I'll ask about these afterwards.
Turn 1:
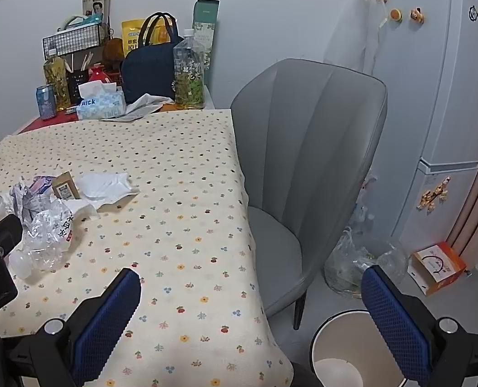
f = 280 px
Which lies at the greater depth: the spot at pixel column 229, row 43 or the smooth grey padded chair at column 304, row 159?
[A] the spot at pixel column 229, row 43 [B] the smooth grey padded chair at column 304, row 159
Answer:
A
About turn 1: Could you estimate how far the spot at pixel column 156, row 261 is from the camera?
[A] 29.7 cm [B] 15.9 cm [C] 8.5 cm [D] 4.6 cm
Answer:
A
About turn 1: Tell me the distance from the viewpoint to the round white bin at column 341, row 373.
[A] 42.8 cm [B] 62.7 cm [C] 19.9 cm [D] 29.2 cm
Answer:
B
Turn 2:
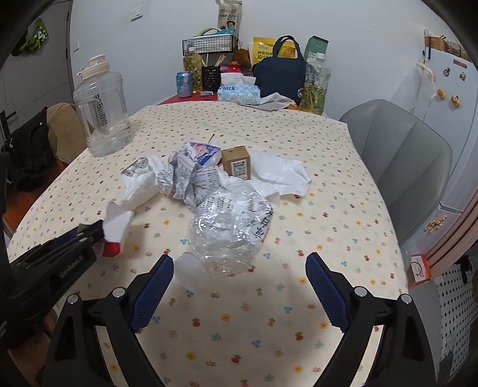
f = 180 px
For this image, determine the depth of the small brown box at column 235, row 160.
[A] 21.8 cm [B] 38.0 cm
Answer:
A
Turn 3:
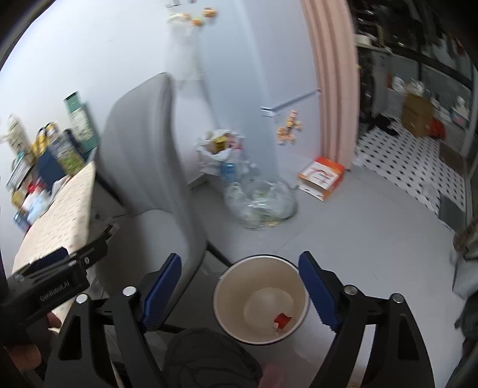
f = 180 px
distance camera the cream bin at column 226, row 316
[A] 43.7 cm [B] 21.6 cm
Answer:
A
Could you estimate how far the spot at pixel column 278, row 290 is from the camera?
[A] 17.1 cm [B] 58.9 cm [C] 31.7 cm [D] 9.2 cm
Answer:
B
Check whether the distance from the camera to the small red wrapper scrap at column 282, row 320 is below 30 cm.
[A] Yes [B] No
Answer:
B
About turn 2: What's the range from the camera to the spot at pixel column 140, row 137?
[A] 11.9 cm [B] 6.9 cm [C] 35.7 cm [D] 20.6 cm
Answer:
C
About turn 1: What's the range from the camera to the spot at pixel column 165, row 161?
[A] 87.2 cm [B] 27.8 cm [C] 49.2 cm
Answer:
C
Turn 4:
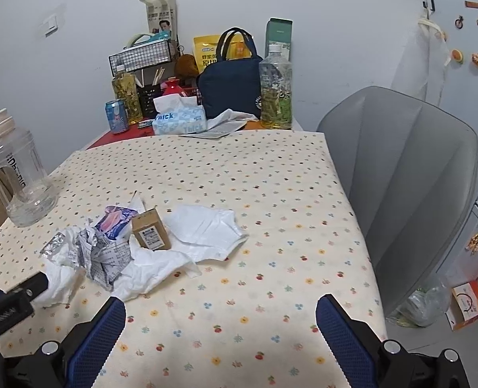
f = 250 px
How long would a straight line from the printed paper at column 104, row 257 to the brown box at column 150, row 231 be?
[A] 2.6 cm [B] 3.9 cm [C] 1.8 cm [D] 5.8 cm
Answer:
D
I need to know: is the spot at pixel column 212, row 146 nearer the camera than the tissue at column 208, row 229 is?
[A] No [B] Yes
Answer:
A
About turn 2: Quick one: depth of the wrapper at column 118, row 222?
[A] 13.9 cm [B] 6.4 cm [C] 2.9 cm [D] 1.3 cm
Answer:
A
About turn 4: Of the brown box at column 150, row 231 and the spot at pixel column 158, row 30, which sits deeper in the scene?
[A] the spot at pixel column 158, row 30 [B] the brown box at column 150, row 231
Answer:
A
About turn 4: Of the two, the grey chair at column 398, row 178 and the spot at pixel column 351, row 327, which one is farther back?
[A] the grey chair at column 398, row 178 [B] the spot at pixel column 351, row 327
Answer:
A
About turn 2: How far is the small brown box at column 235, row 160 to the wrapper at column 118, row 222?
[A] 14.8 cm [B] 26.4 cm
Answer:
A
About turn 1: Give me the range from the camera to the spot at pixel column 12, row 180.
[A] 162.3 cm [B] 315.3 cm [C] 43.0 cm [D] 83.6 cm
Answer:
C
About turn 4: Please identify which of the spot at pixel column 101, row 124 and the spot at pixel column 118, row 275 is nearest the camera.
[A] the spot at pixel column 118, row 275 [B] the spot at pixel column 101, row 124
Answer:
A
